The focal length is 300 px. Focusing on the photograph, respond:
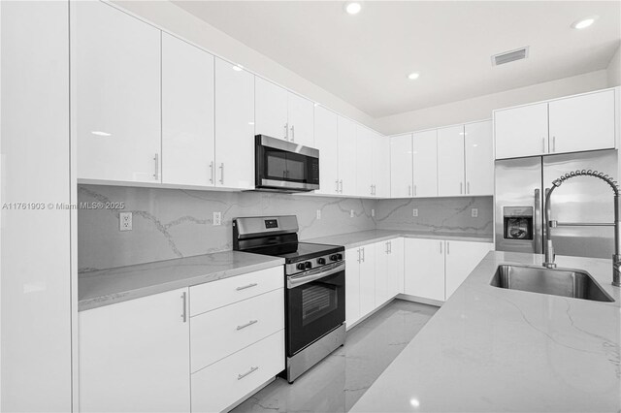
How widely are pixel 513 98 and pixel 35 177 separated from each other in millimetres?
4363

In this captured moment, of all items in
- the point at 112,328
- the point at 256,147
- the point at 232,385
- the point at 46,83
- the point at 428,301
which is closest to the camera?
the point at 46,83

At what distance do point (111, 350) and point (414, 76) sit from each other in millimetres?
3369

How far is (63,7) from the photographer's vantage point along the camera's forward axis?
1.08 metres

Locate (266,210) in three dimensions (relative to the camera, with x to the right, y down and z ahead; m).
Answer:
(-0.41, 0.04, 2.73)

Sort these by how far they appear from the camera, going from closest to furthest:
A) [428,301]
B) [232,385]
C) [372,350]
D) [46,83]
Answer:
1. [46,83]
2. [232,385]
3. [372,350]
4. [428,301]

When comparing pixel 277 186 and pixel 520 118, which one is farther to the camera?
pixel 520 118

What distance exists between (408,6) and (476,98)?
2238 mm

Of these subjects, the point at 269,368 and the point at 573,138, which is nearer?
the point at 269,368

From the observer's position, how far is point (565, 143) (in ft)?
9.09

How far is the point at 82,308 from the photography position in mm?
1169

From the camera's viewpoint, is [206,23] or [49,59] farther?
[206,23]

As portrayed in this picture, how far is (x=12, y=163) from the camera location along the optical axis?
978mm

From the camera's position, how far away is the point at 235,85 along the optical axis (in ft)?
6.77

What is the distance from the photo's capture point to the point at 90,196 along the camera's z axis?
1669 mm

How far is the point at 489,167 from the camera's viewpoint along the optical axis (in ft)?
11.1

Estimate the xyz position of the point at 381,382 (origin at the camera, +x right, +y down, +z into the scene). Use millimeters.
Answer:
(130, 321, 542)

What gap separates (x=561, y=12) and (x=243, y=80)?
2.34m

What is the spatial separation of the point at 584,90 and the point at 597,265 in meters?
2.63

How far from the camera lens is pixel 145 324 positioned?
4.47 feet

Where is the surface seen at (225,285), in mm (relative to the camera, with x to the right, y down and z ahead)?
(-482, 449, 1686)

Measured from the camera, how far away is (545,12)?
2135 millimetres

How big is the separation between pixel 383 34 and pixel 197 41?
147 cm
